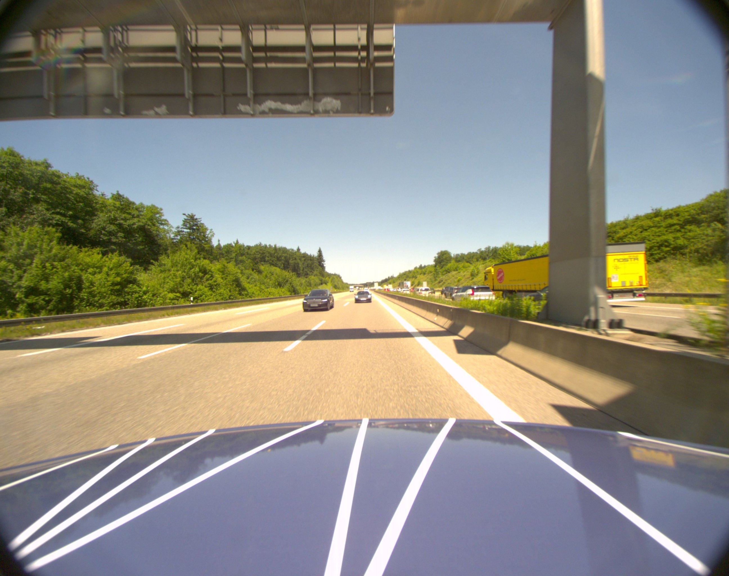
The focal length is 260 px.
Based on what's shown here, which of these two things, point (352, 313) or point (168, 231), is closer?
point (352, 313)

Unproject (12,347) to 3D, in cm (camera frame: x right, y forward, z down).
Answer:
(-1275, 924, 203)

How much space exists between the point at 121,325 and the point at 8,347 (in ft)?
17.9

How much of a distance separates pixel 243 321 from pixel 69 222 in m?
40.0

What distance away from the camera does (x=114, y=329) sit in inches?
514

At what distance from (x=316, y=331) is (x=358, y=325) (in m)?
2.02

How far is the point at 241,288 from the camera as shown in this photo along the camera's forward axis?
36.5m

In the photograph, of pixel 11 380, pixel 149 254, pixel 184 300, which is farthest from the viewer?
pixel 149 254

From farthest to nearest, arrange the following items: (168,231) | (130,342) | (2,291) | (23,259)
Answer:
(168,231) > (23,259) > (2,291) > (130,342)

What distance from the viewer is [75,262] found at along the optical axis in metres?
17.6

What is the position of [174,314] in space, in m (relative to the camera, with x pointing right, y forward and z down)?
(-14.05, 18.80, 1.74)

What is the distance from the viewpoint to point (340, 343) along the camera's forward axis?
25.8ft

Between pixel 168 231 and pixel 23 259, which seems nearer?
pixel 23 259

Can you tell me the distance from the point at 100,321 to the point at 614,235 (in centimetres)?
4968

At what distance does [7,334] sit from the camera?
10448 mm

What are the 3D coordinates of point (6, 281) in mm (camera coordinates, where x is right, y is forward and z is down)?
(-19318, 13745, -522)

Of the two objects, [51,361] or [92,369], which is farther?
[51,361]

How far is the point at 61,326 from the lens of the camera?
12214 mm

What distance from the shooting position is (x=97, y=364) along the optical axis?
6437 millimetres

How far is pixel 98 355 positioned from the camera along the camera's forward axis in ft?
24.0

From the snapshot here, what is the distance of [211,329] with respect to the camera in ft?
38.8

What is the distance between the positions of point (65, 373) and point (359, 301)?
2264 cm

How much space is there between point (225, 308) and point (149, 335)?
14.8 m
